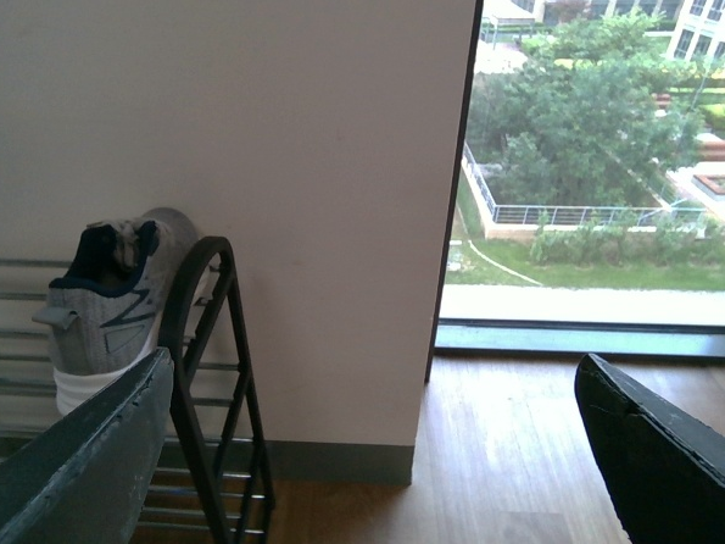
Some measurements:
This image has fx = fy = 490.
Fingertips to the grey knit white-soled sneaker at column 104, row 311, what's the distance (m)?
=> 0.336 metres
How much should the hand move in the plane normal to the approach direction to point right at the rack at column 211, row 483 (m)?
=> 0.123 metres left, 0.332 metres down
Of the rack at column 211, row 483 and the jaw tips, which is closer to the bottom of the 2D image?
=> the rack at column 211, row 483
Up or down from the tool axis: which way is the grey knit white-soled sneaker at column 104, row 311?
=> down
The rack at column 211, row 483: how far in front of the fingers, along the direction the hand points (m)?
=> 0.203 metres
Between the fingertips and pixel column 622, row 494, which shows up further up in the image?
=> the fingertips
